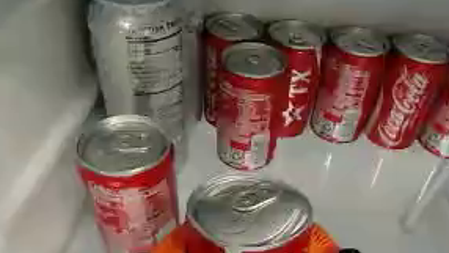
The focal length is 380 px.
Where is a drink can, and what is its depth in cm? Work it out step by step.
Location: (352, 68)
Edges: (338, 141), (360, 27)
Size in the image = sqrt((360 - 338)^2 + (141 - 27)^2) = 116 px
True size: about 10.9 cm
Distance from the camera = focal length * true size / size in the image = 380 * 10.9 / 116 = 35.7 cm
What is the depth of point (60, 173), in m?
0.252
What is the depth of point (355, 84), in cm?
34.2
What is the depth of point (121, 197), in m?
0.207
